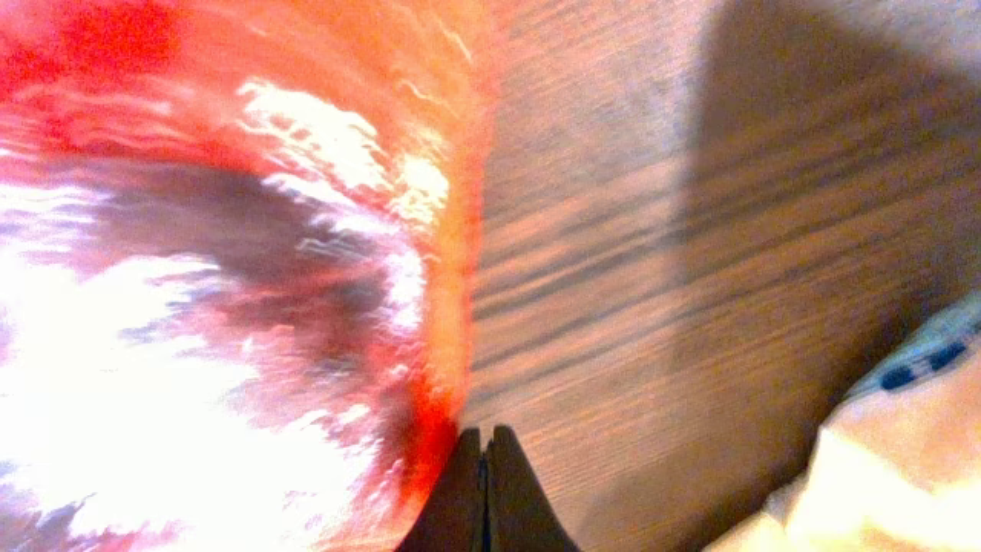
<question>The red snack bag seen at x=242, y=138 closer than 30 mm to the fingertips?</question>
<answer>No</answer>
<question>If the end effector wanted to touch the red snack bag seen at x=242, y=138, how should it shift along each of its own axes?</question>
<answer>Left by 39 mm; up by 57 mm; forward by 10 mm</answer>
